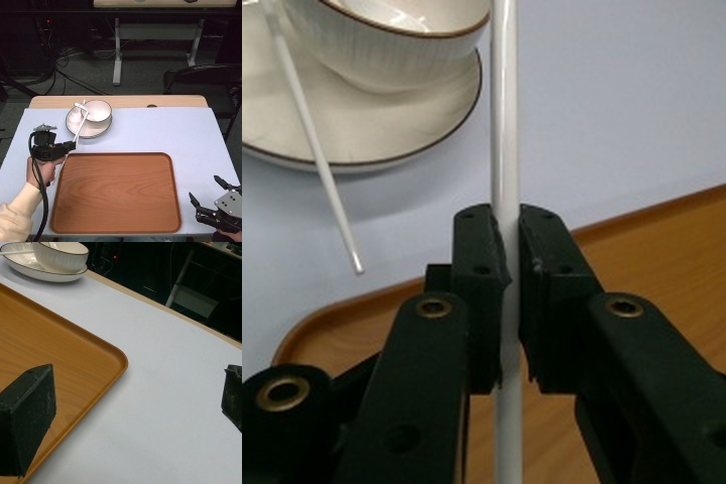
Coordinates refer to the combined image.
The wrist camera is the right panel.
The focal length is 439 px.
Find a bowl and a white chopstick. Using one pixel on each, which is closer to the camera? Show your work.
Bowl: at (390, 39), depth: about 20.4 cm
White chopstick: at (503, 121), depth: about 10.1 cm
Comparison: 10.1 < 20.4
Closer: white chopstick
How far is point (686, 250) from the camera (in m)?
0.29
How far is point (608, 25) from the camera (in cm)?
40.2
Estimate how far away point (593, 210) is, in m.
0.28
